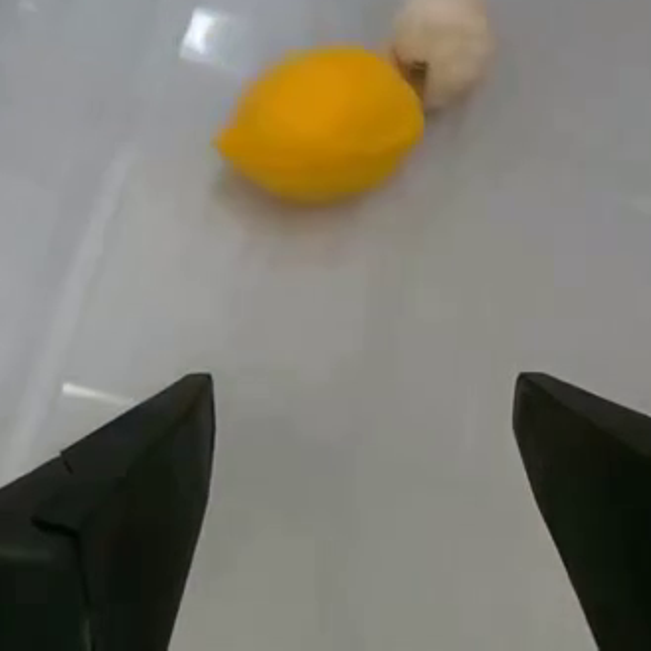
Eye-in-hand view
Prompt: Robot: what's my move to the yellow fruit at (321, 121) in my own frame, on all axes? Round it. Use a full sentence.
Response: For the jaws to reach the yellow fruit at (321, 121), they need to travel 1 cm to the left, 4 cm up and 12 cm forward.

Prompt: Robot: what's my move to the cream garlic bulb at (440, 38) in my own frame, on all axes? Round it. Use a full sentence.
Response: For the jaws to reach the cream garlic bulb at (440, 38), they need to travel 4 cm to the right, 7 cm up and 15 cm forward.

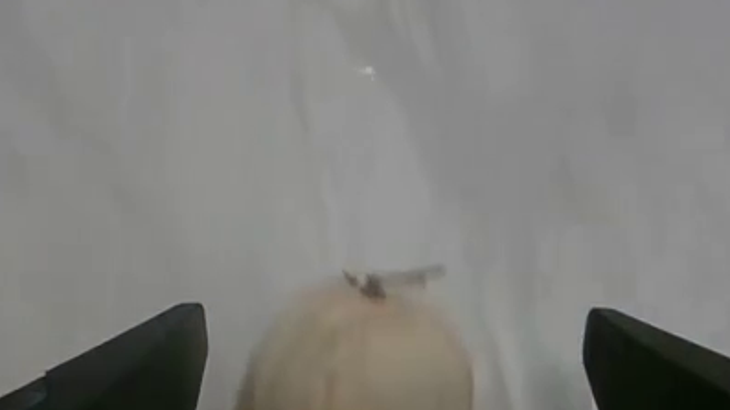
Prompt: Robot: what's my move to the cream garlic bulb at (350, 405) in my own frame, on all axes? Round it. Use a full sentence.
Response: For the jaws to reach the cream garlic bulb at (350, 405), they need to travel 1 cm to the left, 0 cm down and 2 cm back.

